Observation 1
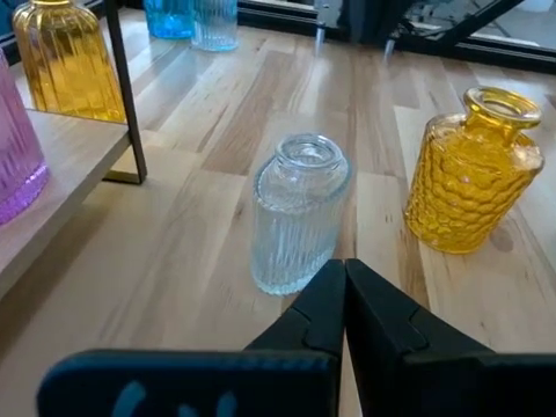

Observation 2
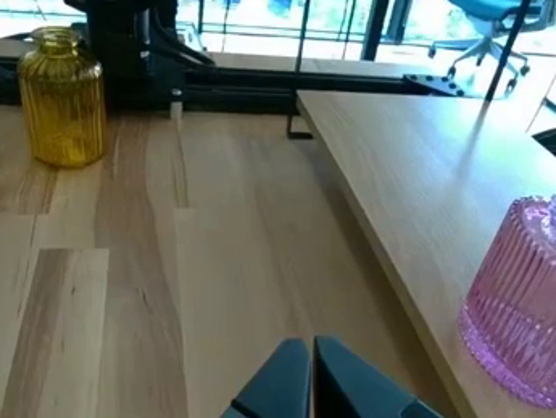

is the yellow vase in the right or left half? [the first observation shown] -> right
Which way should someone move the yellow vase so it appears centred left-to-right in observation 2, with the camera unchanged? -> right
